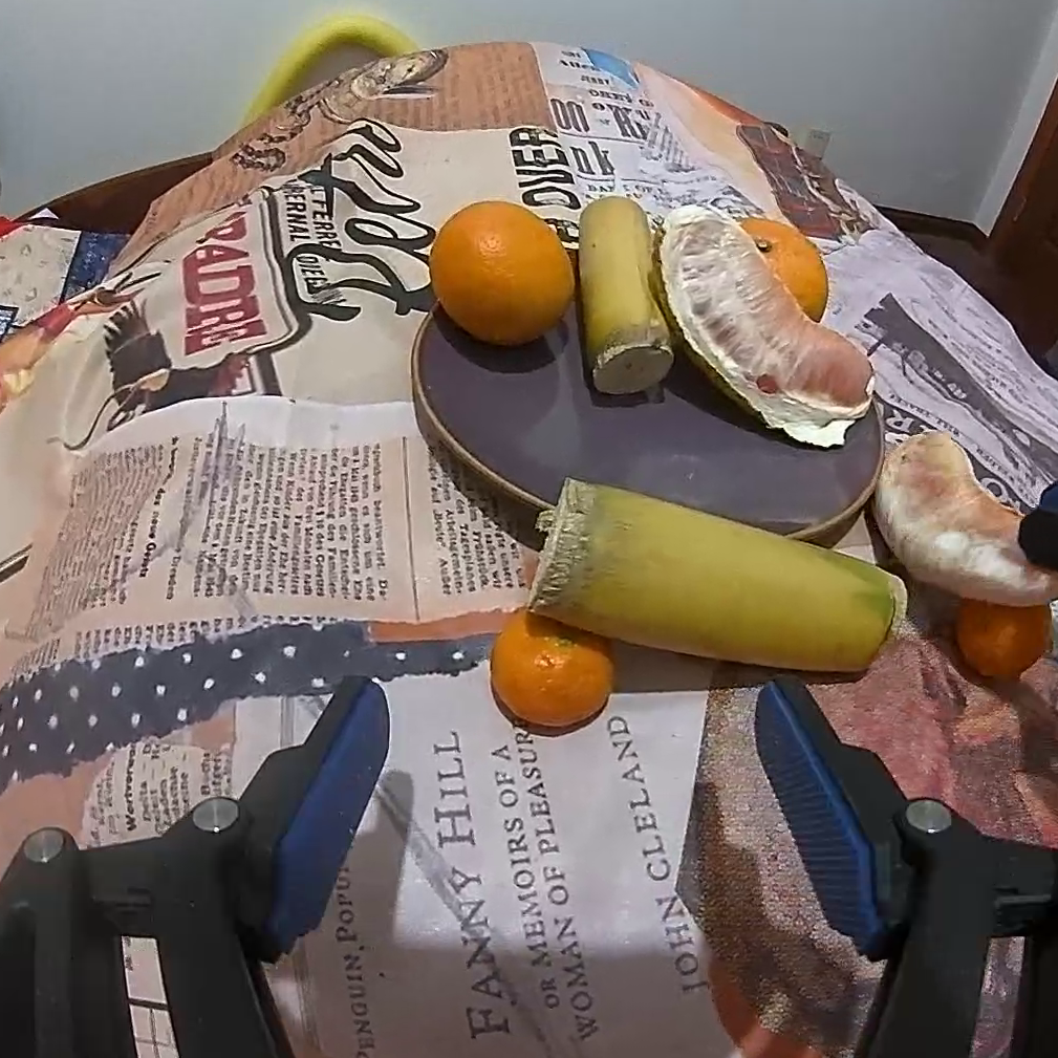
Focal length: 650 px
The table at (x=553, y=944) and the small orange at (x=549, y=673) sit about 0.069 meters from each other.
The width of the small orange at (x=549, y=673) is 0.033 meters.
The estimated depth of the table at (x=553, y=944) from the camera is 0.127 meters.
